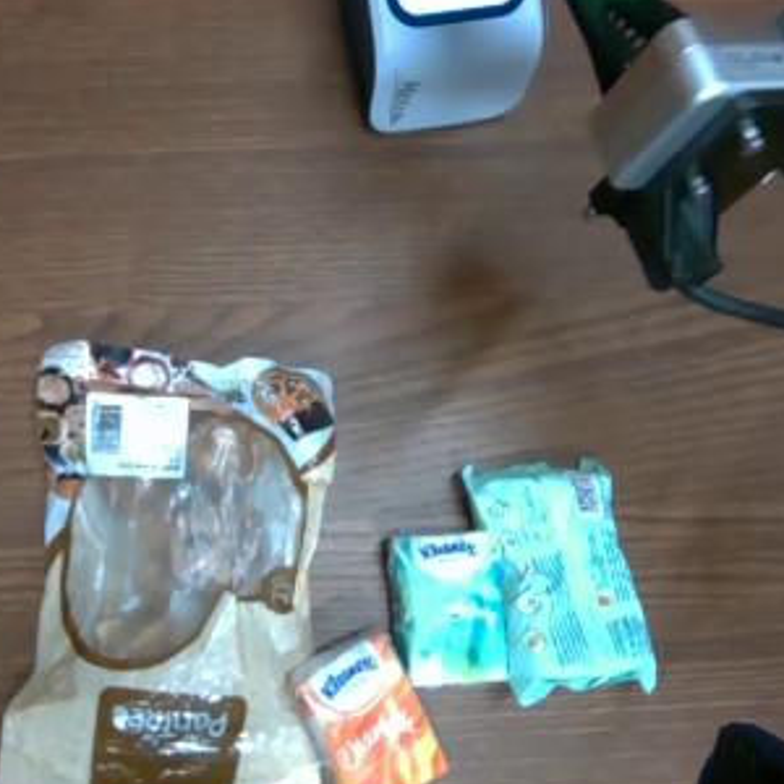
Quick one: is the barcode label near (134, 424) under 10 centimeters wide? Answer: Yes.
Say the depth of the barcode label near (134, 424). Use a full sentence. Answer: Relative to the camera, the barcode label near (134, 424) sits at a depth of 41 centimeters.
